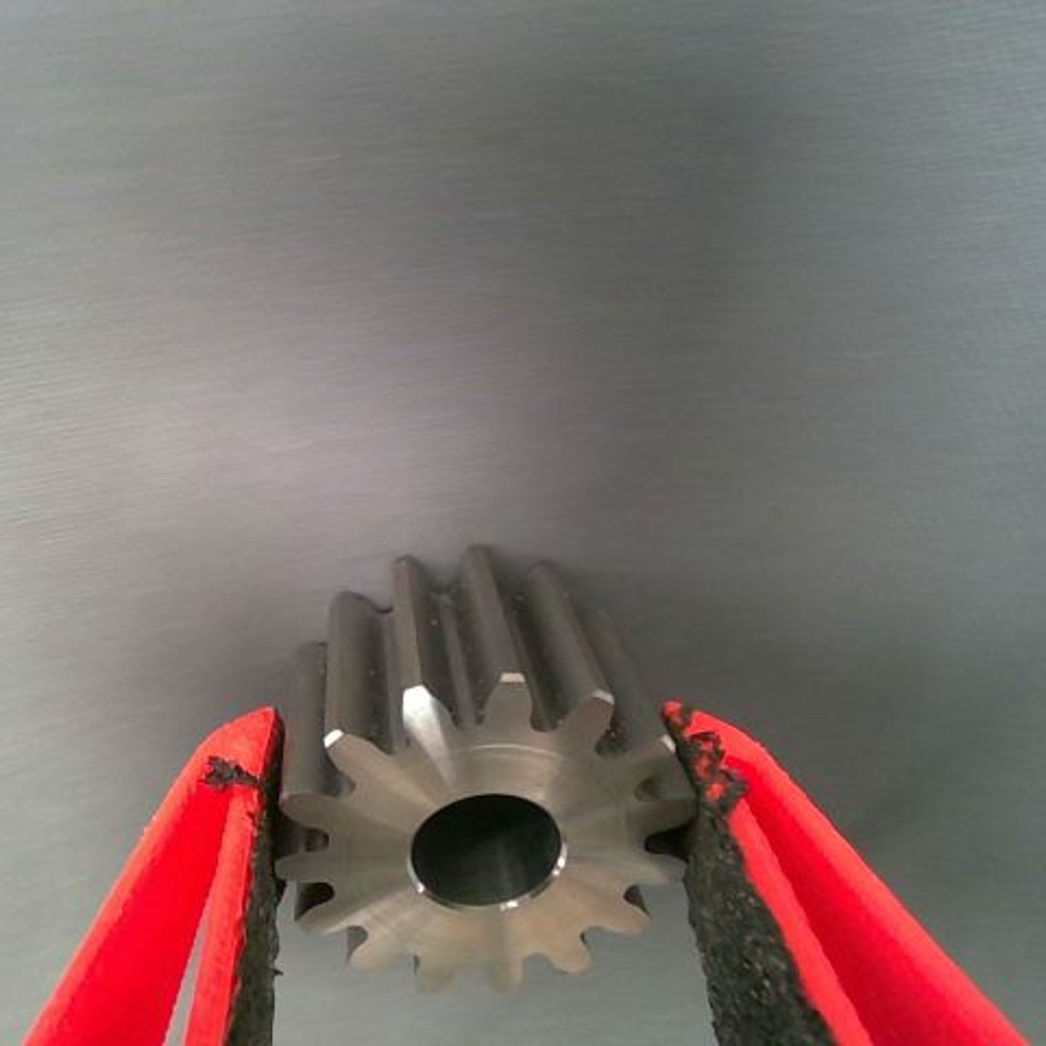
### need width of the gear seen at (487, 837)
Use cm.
3.9 cm

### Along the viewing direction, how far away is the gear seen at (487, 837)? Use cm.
8.9 cm

